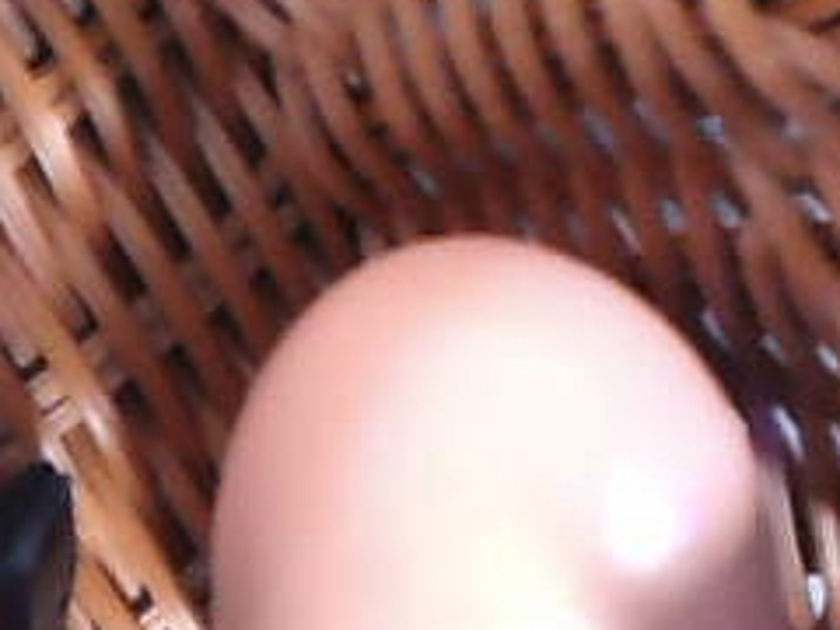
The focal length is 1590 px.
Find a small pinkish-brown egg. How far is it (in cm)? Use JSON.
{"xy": [498, 589], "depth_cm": 10.9}
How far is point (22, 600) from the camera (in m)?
0.109
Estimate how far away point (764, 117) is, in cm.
11.6
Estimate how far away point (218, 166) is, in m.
0.142
